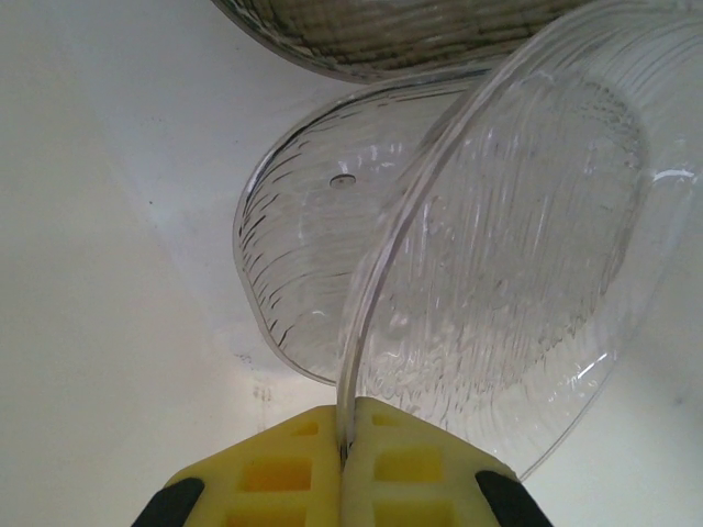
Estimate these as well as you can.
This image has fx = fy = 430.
Q1. When you look at this picture and think about how far things are from the camera, which would you say is nearer, the point at column 327, row 69 or the point at column 449, row 448?
A1. point at column 449, row 448

Q2. Tell which is farther away: the point at column 379, row 15 or the point at column 153, row 485.
A2. point at column 153, row 485

Q3. Which is closer to the camera if you compare the point at column 681, row 320 and the point at column 180, row 336?
A3. point at column 180, row 336

Q4. Find the depth of the point at column 181, row 235. In centimetres, please. Leave out the unit.
A4. 17.2

Q5. how far is the point at column 181, row 235 from the point at column 681, row 320 in real life
In centimetres, please. Leave out the unit.
A5. 26.3

